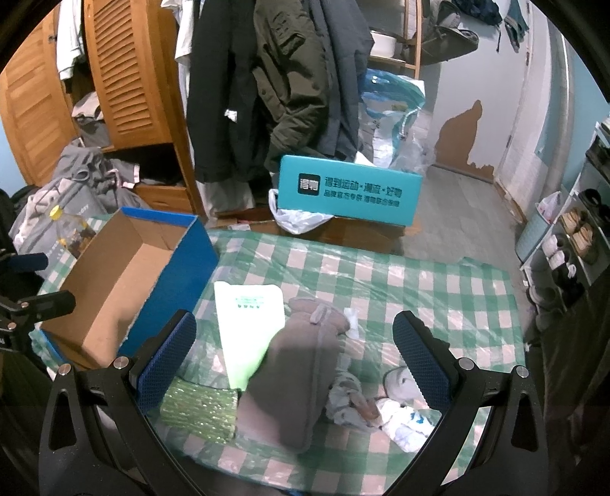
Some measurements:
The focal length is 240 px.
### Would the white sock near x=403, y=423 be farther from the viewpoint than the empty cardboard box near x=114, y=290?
no

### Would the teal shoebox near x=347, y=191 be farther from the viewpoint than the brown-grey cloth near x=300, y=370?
yes

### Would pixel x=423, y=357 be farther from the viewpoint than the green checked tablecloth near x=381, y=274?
no

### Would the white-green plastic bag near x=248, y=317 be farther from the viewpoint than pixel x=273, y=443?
yes

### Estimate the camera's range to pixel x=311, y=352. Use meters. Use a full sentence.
The range from the camera to pixel x=311, y=352 is 0.276 meters.

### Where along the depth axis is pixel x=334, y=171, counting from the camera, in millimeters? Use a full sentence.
Pixel x=334, y=171 has a depth from the camera of 519 millimeters.

